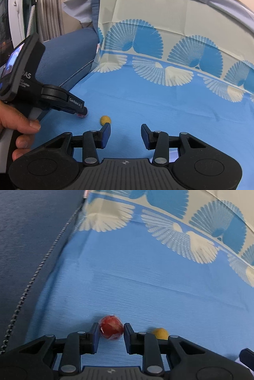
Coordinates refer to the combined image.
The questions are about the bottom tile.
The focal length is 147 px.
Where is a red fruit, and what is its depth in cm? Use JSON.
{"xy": [111, 330], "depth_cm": 14.5}
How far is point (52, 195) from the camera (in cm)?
16.4
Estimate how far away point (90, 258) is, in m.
0.258
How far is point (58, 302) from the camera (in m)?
0.190
